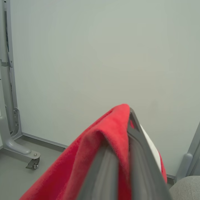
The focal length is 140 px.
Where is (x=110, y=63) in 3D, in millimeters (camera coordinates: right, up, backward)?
(47, 159, -597)

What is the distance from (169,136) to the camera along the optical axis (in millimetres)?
599

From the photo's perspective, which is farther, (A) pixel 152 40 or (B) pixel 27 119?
(B) pixel 27 119

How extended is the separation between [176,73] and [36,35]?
655 mm

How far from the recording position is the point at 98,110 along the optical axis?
685mm

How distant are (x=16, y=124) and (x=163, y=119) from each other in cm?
83.8

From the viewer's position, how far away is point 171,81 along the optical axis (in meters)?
0.532

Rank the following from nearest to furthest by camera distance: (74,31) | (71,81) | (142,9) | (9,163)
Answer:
(142,9) < (74,31) < (71,81) < (9,163)

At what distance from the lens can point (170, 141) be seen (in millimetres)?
605

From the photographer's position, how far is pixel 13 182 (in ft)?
2.227

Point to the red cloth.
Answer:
(97, 147)

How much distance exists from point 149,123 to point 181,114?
14.6cm

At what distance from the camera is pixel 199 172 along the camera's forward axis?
58.3cm

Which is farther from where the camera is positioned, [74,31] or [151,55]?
[74,31]

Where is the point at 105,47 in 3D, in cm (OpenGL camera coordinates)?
(2.4, 22.7, -58.4)

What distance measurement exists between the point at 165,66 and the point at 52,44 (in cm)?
52.0

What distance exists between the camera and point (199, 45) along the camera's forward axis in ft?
1.519

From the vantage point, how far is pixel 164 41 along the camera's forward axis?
1.645 feet
